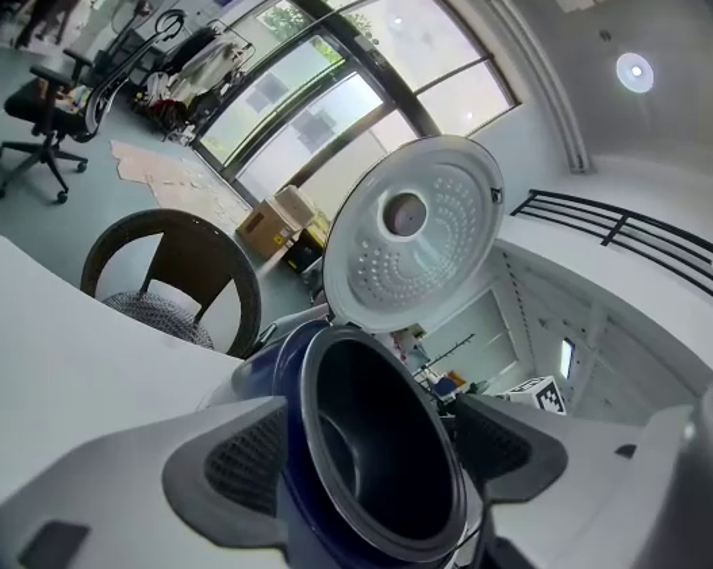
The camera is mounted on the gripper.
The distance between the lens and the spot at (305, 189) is 110.1 in.
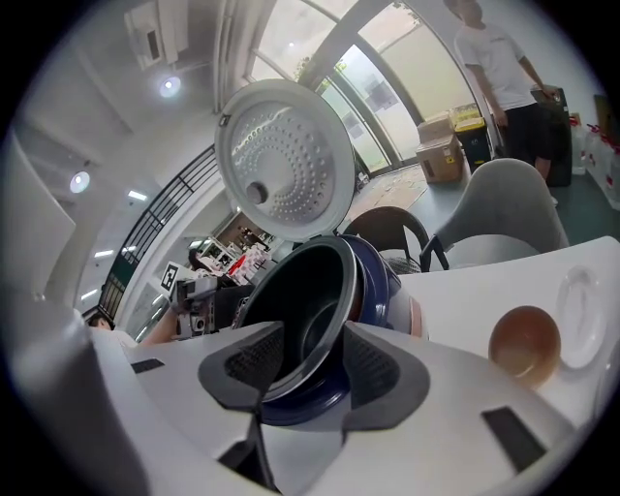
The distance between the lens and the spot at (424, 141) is 58.7 in.
